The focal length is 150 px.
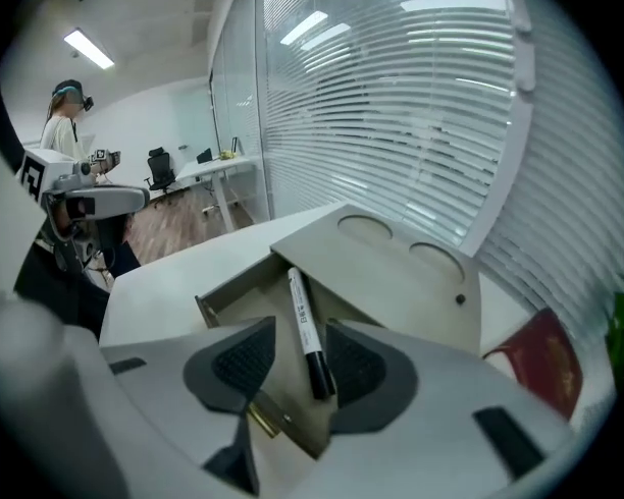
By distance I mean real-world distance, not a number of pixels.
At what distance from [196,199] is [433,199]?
269.2 centimetres

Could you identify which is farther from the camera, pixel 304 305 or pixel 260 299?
pixel 260 299

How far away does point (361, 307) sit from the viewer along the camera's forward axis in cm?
12.3

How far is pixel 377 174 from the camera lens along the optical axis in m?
0.352

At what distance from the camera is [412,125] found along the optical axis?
9.06 inches

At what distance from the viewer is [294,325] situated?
0.503ft

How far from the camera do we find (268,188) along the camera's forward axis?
910 mm

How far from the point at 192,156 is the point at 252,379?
3.203 m

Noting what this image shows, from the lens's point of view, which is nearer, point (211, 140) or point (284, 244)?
point (284, 244)

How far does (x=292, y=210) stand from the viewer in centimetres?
80.1

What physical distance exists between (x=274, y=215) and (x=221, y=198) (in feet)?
1.488

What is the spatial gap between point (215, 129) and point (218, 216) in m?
1.732

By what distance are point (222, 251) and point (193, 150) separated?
298.9 centimetres

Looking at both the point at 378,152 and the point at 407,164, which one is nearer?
the point at 407,164

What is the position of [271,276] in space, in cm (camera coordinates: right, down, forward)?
(-5.2, 3.6, 19.6)

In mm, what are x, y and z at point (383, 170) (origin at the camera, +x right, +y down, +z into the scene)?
(177, -192, 333)

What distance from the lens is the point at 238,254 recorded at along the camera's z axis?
0.240m

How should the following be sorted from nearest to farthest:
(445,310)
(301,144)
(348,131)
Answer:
(445,310) < (348,131) < (301,144)

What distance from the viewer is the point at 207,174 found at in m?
0.840

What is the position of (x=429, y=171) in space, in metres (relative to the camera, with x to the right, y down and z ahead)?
(0.240, -0.156, 0.248)

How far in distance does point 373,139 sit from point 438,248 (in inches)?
11.89

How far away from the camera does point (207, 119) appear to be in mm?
1720

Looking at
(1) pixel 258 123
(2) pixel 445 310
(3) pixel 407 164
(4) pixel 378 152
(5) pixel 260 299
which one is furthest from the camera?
(1) pixel 258 123
